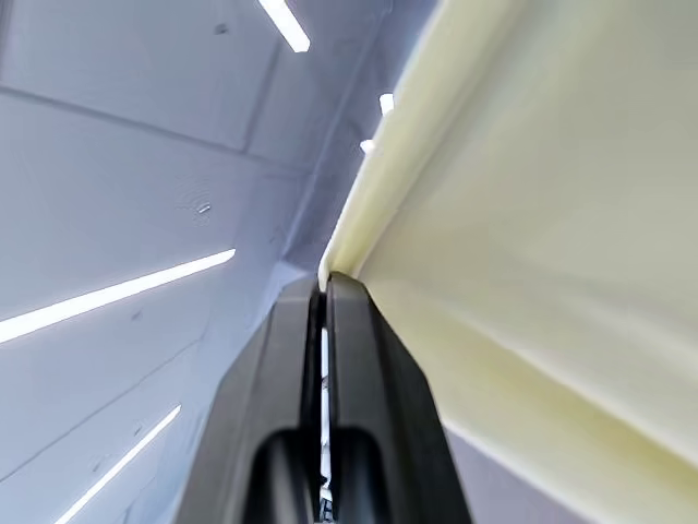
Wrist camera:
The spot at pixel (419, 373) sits 6.4cm from the camera.
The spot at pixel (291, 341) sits 6.6cm from the camera.
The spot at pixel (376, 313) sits 7.2cm from the camera.
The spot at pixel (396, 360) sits 6.4cm from the camera.
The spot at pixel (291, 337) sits 6.7cm from the camera.
